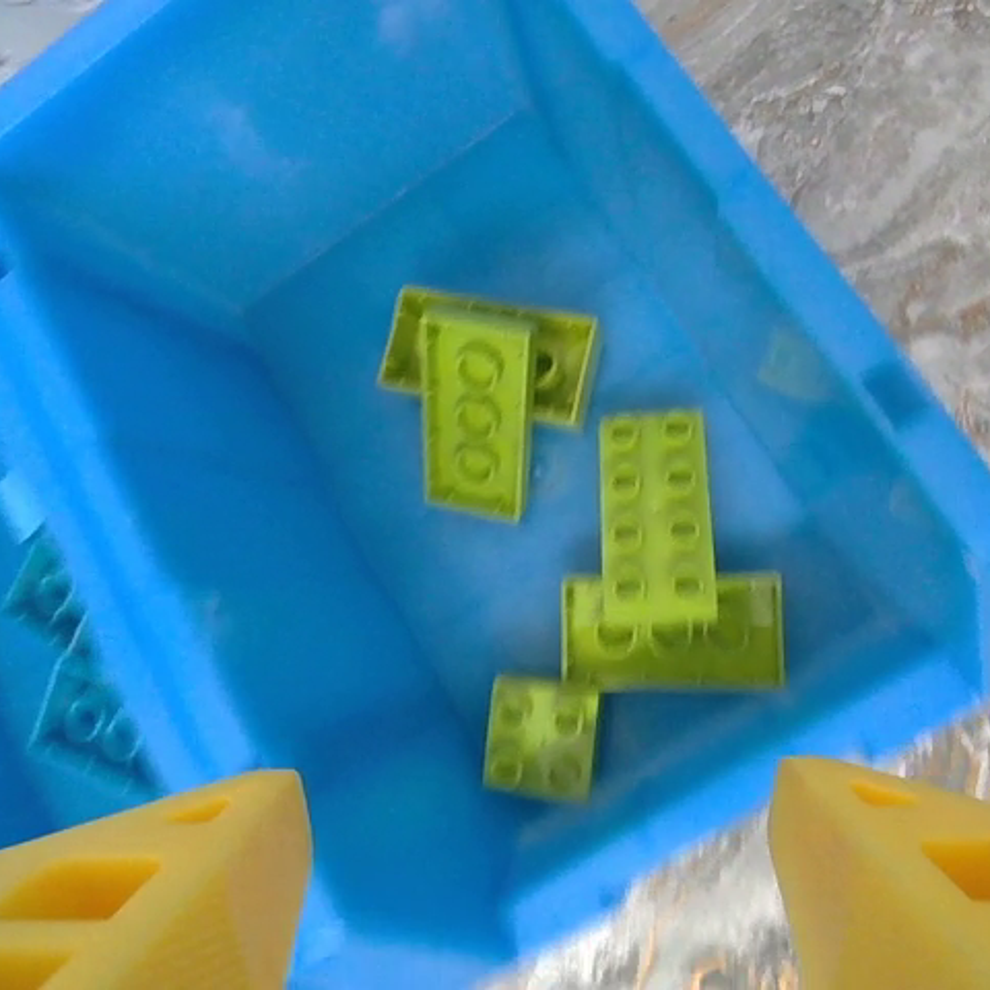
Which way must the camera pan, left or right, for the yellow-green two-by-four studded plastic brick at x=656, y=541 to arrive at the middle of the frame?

Right

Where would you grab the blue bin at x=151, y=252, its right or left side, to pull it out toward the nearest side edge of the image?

Left

